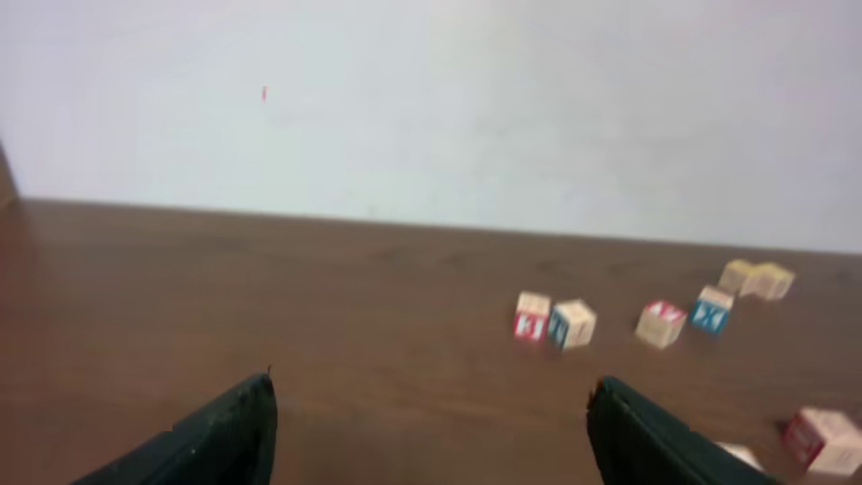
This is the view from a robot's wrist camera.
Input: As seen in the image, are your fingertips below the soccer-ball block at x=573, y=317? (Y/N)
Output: Y.
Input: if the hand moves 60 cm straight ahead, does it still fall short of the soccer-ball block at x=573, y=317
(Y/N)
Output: N.
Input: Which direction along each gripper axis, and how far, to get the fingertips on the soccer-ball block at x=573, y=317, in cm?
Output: Right by 12.7 cm, then down by 16.5 cm, then forward by 25.9 cm.
